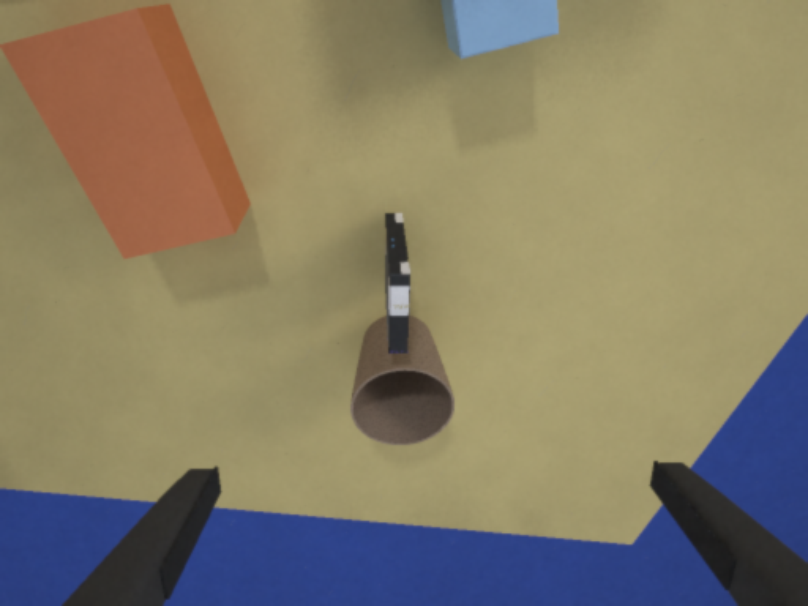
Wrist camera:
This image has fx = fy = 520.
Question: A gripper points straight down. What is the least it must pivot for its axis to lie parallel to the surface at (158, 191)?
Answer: ~90 deg

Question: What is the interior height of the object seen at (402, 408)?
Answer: ~2.1 in

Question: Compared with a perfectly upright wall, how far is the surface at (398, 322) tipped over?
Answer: ~89 deg

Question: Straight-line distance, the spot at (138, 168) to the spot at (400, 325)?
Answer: ~4.9 in

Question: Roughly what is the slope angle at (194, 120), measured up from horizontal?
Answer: ~89 deg

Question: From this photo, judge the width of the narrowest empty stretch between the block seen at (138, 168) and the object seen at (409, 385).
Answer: ~3.5 in

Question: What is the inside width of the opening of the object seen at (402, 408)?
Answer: ~1.9 in

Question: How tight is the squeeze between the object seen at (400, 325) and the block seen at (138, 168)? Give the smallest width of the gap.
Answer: ~2.6 in

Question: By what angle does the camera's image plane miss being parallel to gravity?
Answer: ~57 deg

